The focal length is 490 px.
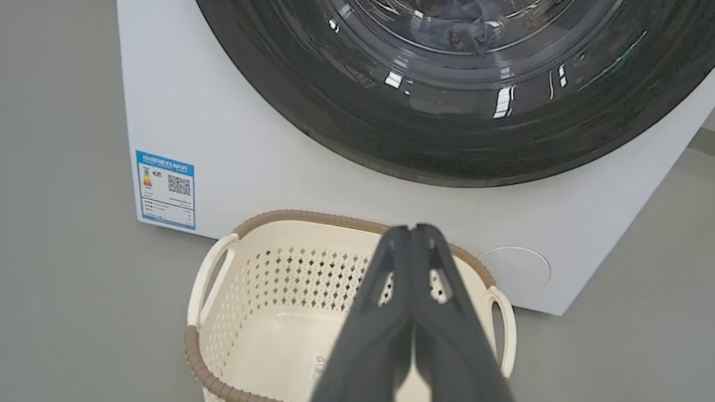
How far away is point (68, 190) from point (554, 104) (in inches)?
23.75

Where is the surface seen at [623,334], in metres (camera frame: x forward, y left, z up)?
(0.651, -0.368, -0.189)

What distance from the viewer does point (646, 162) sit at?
462 mm

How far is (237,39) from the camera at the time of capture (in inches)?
16.14

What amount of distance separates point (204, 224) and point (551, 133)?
16.42 inches

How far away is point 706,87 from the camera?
0.40 metres

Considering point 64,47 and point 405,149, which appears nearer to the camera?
point 405,149

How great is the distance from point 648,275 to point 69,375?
786 millimetres

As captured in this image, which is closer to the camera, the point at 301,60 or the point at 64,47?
the point at 301,60

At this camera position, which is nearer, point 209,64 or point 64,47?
point 209,64

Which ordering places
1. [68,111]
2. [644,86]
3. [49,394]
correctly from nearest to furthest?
1. [644,86]
2. [49,394]
3. [68,111]

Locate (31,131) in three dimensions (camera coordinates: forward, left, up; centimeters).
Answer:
(72.9, 45.4, 9.9)

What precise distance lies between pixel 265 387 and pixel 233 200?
20.3cm

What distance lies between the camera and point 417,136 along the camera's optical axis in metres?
0.44

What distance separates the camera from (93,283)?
584 millimetres

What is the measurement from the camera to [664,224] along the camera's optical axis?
0.87 metres

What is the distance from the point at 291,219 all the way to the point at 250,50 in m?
0.19

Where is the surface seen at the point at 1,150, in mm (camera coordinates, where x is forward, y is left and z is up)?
(695, 469, 68)

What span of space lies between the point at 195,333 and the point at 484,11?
1.219 ft

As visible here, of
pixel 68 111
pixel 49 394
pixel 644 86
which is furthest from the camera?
pixel 68 111

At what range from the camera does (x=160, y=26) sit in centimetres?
44.7

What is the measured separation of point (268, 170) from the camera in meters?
0.54

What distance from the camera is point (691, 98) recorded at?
409 mm
